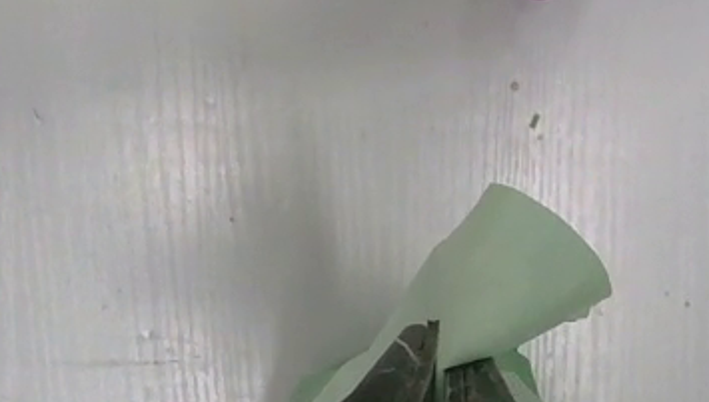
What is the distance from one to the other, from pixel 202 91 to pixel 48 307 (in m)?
0.08

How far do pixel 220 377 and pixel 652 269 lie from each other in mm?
148

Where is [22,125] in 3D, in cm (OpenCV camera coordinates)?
(-9.6, -2.2, 27.1)

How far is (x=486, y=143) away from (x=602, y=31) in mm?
54

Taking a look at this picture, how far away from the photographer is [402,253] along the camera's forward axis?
0.28m

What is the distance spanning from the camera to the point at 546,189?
0.28 meters

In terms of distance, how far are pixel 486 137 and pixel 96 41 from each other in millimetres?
121

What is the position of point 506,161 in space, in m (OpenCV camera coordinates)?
(0.050, -0.013, 0.281)

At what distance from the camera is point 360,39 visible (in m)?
0.28

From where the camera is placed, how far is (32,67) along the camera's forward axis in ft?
0.89

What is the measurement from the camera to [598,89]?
0.925 ft

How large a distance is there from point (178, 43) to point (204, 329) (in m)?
0.09

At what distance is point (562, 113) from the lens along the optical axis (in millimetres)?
282

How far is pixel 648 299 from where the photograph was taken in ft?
0.94

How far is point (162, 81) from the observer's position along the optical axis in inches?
10.75

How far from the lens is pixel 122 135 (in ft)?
0.90

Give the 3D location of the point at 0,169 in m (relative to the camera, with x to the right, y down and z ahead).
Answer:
(-0.102, -0.009, 0.272)
